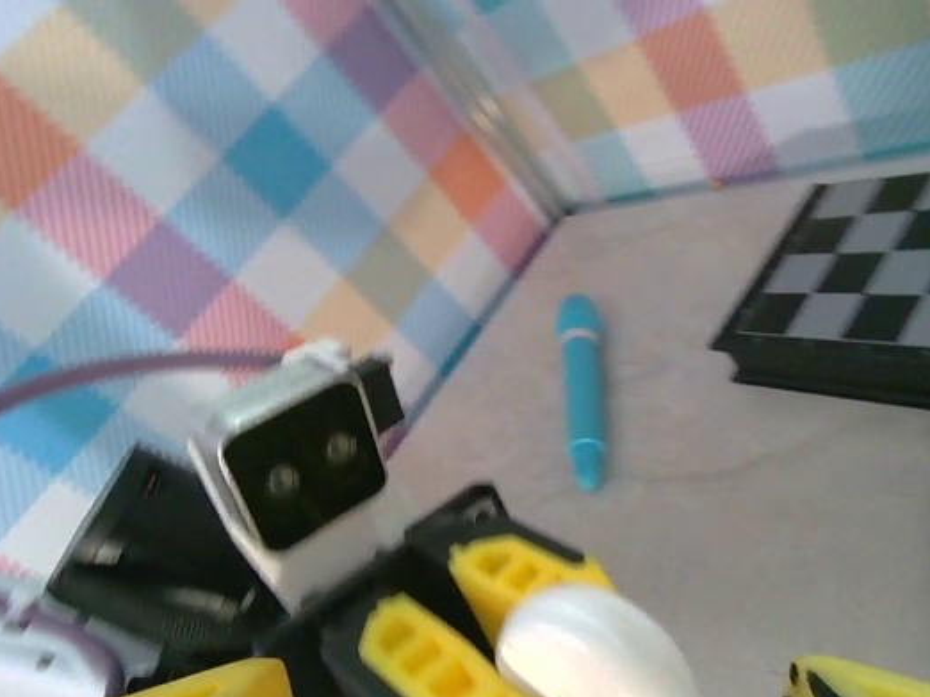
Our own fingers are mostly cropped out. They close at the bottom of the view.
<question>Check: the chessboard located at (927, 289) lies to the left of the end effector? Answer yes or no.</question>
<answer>no</answer>
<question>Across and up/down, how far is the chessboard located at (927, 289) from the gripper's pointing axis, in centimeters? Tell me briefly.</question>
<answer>It's 25.2 centimeters right and 4.2 centimeters down.</answer>
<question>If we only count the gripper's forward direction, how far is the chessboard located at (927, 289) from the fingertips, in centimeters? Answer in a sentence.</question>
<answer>Along the gripper's pointing direction, the chessboard located at (927, 289) lies ahead of the fingertips by 36.7 centimeters.</answer>
